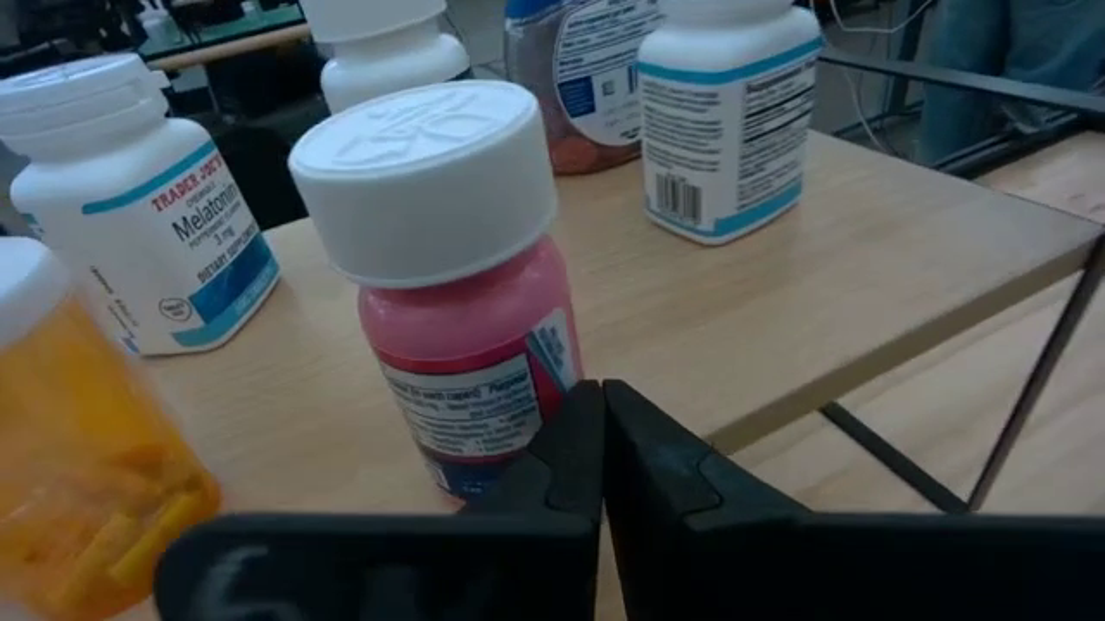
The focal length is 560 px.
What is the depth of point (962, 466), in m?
0.266
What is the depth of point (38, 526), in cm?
9.7
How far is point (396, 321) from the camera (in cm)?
8.9
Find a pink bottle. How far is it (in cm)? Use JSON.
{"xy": [420, 169], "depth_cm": 7.2}
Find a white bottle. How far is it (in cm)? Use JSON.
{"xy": [727, 57], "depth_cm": 14.7}
